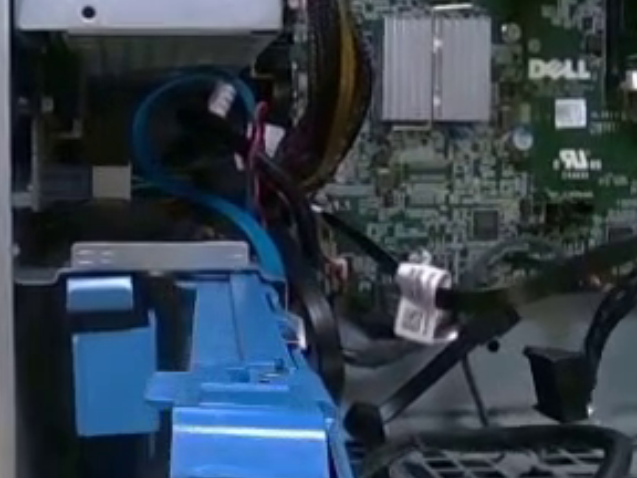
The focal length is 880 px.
Prompt: From the spot at pixel x=282, y=417, how far is the motherboard at x=516, y=80? Use m.
Response: 0.282 m

Prompt: Along the viewing direction, how far away is the motherboard at x=516, y=80? Use m.
Response: 0.372 m

Prompt: I need to know: is the spot at pixel x=180, y=213 nearer the camera than the spot at pixel x=80, y=350 is? Write 1 for yes and 0 for no.
Response: 0

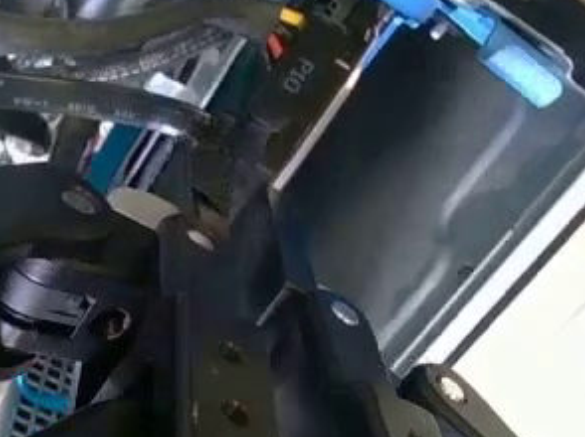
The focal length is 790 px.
Prompt: From the spot at pixel x=325, y=26, how far is the spot at pixel x=514, y=285? Use m.
Response: 0.068 m

Prompt: Along the viewing direction, how far away is the spot at pixel x=494, y=94? Use m.
Response: 0.214 m

Prompt: I need to know: is the spot at pixel x=152, y=149 nearer the camera than the spot at pixel x=578, y=147 is? Write 1 for yes and 0 for no.
Response: 0

